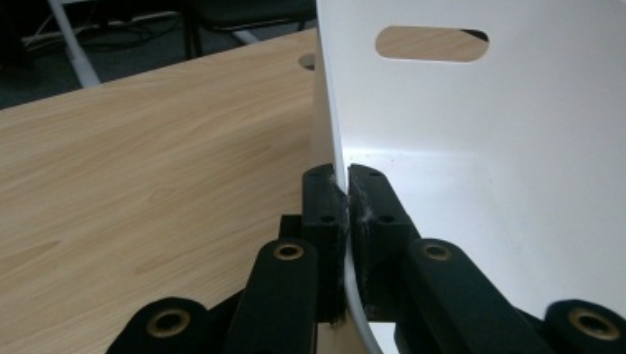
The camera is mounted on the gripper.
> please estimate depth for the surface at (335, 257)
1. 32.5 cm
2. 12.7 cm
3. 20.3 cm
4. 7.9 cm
4
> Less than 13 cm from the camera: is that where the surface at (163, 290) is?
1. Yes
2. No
2
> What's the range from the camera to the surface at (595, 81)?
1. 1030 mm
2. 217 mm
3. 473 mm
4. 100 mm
2
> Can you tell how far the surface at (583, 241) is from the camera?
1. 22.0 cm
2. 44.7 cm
1
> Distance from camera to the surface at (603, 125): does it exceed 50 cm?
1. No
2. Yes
1
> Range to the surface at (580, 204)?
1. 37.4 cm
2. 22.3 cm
2
